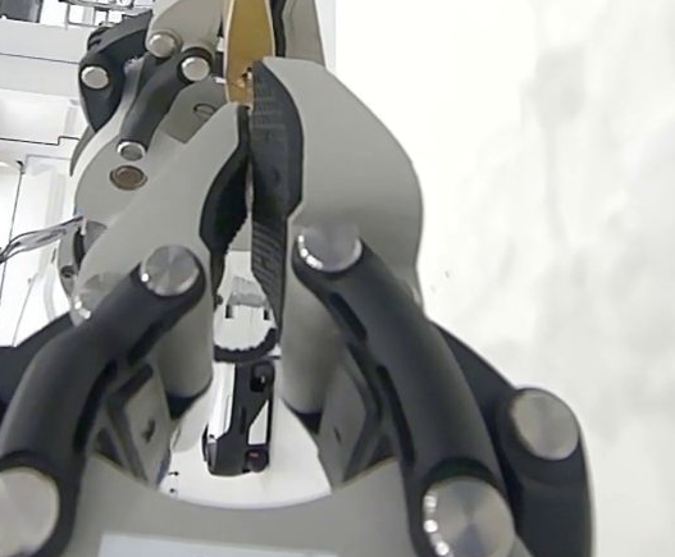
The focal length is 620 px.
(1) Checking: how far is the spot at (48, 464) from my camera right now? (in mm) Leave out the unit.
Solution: 65
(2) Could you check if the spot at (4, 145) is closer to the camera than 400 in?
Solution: Yes.
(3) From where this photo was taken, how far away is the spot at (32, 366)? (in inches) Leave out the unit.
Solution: 2.9
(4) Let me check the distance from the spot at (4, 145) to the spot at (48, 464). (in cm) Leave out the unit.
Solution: 654.6
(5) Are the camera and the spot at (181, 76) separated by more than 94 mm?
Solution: Yes.
